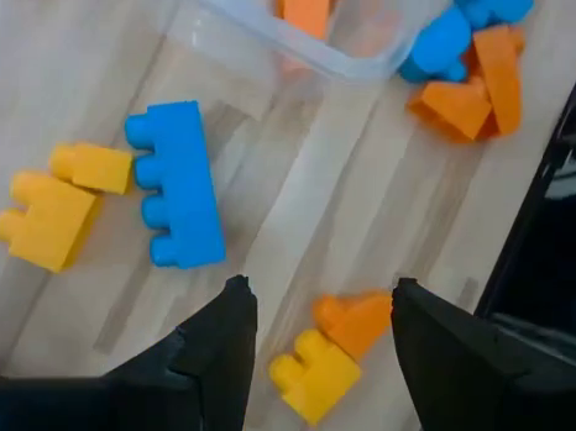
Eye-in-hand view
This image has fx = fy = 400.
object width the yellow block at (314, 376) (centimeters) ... 6.3
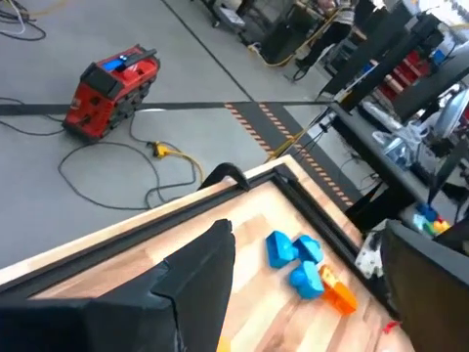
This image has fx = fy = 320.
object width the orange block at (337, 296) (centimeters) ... 4.8
